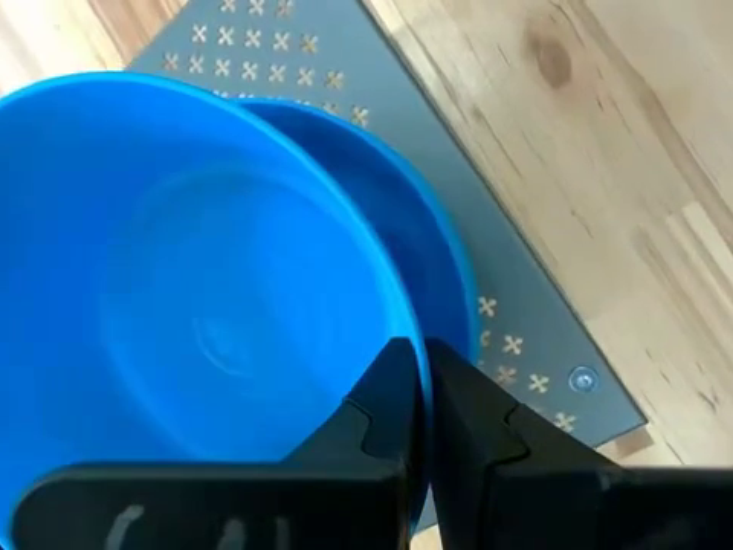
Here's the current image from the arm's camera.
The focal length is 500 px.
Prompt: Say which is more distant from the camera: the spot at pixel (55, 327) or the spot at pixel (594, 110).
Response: The spot at pixel (594, 110).

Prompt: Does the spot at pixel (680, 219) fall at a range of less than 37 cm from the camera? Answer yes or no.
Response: Yes.

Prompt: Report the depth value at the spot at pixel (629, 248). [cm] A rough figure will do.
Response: 29 cm.

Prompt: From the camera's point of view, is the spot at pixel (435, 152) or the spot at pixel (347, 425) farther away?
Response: The spot at pixel (435, 152).

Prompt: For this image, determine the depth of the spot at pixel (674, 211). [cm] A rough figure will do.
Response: 28 cm.

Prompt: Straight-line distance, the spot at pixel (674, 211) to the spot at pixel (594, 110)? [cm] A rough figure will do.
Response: 8 cm.

